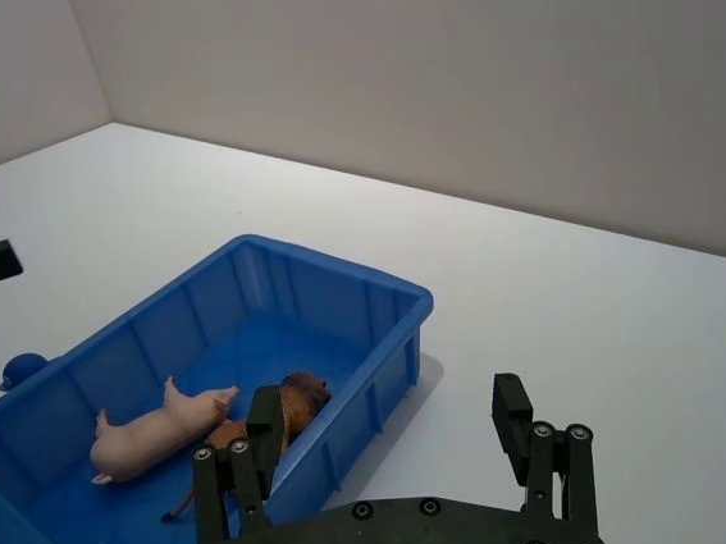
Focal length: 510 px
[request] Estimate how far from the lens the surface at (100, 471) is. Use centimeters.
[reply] 30.3 cm
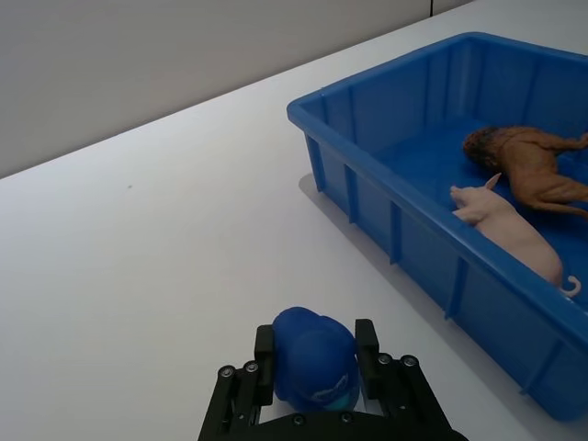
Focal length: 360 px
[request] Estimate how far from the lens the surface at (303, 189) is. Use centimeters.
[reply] 29.2 cm
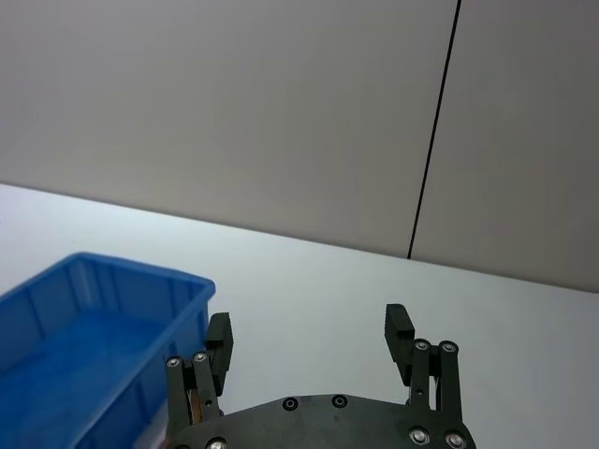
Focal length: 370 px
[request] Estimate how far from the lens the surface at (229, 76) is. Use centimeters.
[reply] 53.7 cm
